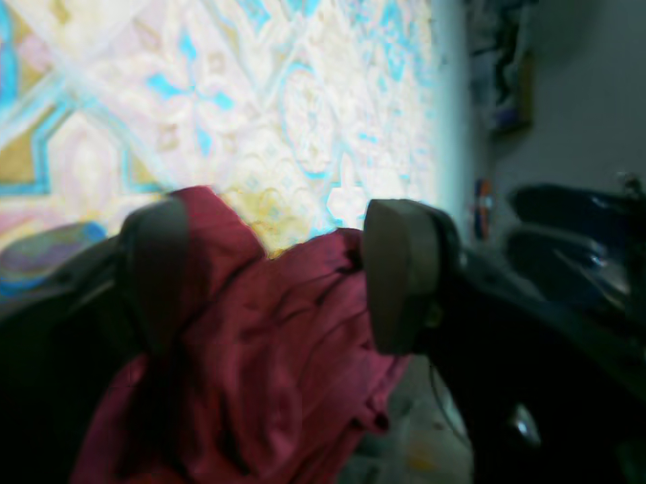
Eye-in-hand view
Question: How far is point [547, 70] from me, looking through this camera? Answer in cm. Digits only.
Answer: 172.4

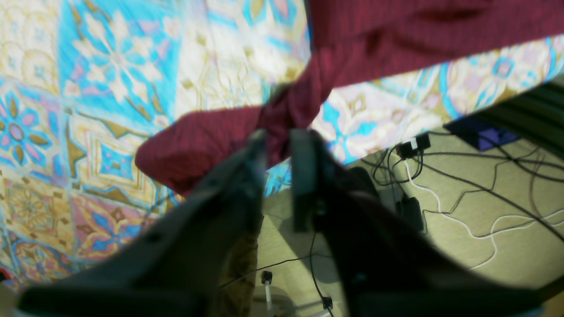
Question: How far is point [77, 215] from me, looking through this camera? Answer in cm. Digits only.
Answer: 24.4

